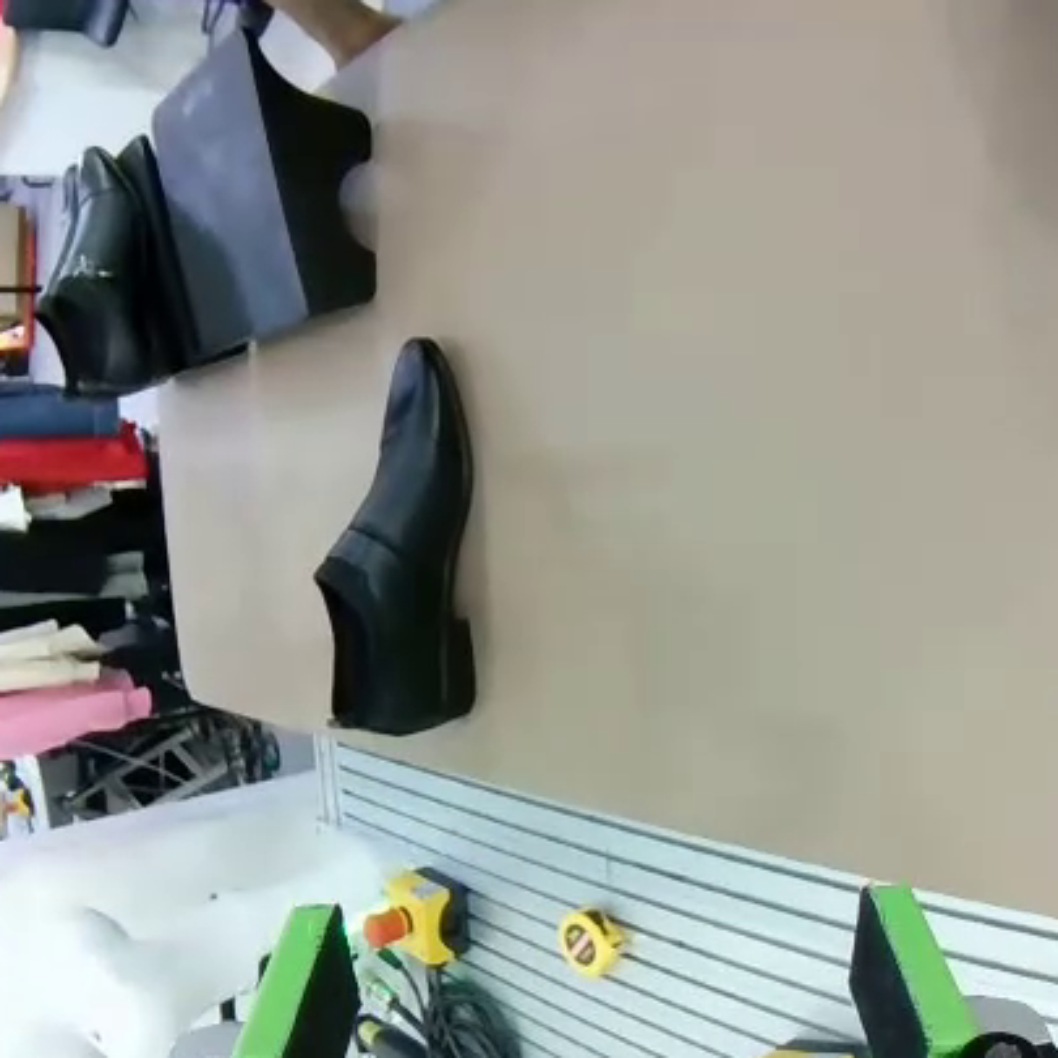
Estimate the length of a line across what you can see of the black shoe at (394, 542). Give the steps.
Physical size ≈ 25.0 cm
Edges: (392, 377), (397, 735)
Size in pixels = √((397 − 392)² + (735 − 377)²) = 358 px
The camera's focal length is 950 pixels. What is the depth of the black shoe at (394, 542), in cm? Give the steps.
Depth = focal length × physical size / size in pixels = 950 × 25.0 / 358 = 66.3 cm
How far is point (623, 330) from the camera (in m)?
0.524
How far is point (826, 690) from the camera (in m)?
0.465
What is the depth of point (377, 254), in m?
0.685
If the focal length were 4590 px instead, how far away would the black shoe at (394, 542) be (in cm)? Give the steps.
Depth = focal length × physical size / size in pixels = 4590 × 25.0 / 358 = 320.5 cm
